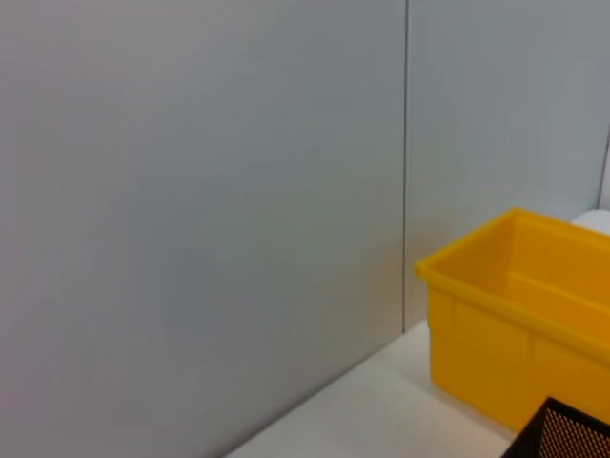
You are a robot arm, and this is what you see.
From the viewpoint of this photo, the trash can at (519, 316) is 0.389m away.
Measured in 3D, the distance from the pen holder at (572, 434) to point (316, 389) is 0.226m.
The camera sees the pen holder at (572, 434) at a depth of 0.326m.
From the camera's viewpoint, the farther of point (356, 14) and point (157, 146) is point (356, 14).
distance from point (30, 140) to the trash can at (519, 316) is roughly 0.314m
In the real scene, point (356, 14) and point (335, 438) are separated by 0.316m, point to point.
